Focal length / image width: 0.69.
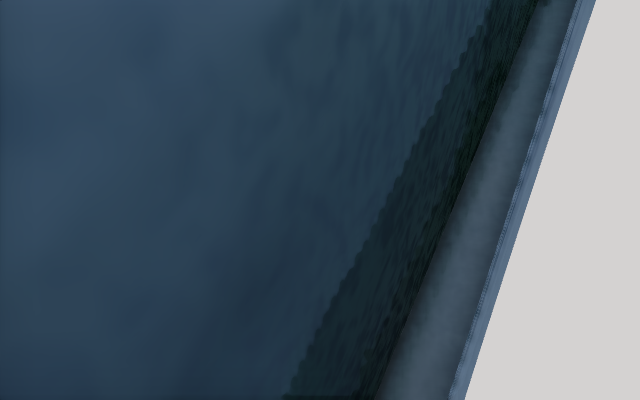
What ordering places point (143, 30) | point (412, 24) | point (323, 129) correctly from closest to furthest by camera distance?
point (143, 30) < point (323, 129) < point (412, 24)

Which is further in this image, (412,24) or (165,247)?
(412,24)

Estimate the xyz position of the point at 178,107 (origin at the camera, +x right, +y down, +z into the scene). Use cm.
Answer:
(-4.4, -2.9, 13.8)

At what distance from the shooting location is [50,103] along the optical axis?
0.102m

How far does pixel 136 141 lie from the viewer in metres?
0.127

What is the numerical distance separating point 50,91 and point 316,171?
0.513 ft

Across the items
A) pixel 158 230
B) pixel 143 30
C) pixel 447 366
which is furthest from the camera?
pixel 447 366

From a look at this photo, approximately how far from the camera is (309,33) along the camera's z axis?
0.196m

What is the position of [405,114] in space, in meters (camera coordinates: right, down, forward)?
(0.072, -0.072, 0.374)

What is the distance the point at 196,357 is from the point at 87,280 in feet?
0.259

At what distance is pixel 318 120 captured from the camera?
0.751 ft

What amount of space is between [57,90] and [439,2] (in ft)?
1.113

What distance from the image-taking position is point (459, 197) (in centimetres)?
90.9

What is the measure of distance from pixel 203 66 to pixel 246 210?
6.8 cm

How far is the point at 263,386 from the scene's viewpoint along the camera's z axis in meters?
0.267

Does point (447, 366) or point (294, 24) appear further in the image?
point (447, 366)

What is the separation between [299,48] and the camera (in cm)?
19.2

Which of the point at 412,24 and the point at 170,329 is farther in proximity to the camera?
the point at 412,24

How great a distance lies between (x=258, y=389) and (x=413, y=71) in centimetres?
26.1

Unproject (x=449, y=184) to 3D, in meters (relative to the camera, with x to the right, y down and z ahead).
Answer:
(0.218, -0.026, 0.746)

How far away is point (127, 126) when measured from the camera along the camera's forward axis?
0.123 meters

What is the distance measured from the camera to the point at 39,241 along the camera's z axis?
0.109m

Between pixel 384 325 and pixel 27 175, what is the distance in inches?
20.87
